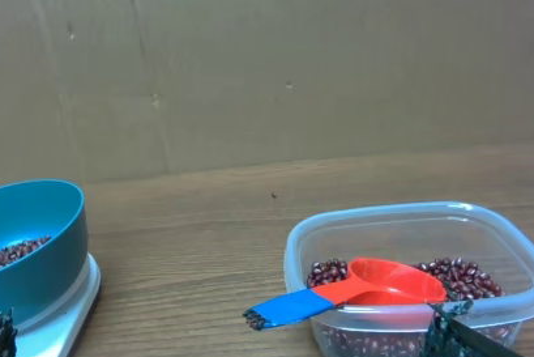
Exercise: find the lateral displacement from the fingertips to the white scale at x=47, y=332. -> 140 mm left
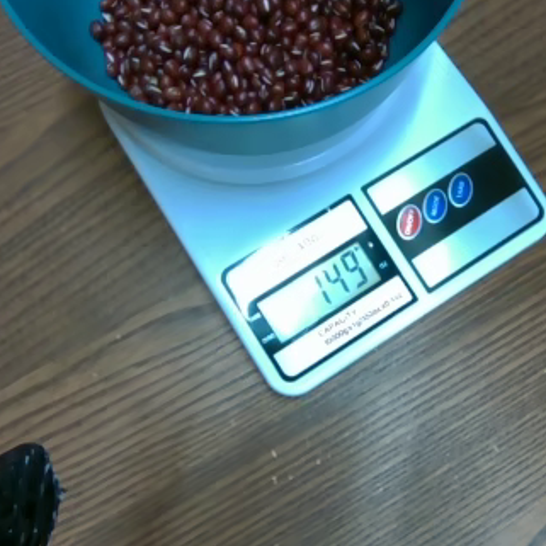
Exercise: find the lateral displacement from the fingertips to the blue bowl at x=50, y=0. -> 101 mm left
